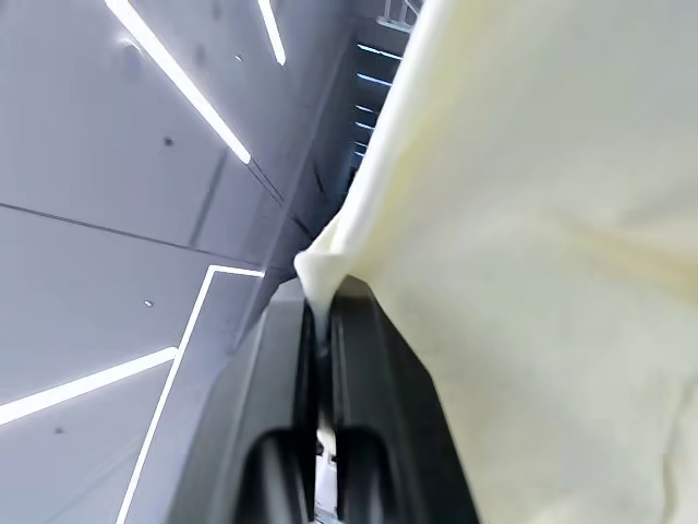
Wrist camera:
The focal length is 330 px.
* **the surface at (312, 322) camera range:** 6.9 cm
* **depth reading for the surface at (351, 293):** 7.3 cm
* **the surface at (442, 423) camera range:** 5.5 cm
